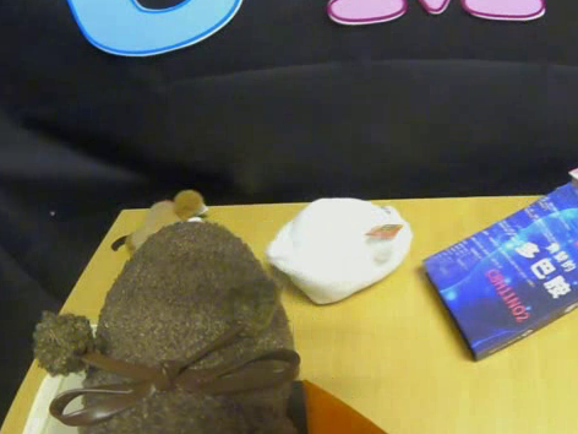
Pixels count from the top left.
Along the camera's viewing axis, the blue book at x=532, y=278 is 42.7 centimeters out.
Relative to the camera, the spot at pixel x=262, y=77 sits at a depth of 61.5 centimeters.
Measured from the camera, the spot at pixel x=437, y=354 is 44.0 centimeters away.
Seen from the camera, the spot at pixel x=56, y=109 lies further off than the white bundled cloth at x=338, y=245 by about 21.2 centimeters.
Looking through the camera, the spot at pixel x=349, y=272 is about 48.7 centimeters away.
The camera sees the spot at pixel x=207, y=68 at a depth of 61.3 centimeters.
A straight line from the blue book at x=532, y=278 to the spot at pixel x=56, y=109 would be 88.4 centimeters long.
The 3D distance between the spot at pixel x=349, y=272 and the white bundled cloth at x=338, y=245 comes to 4.1 centimeters.
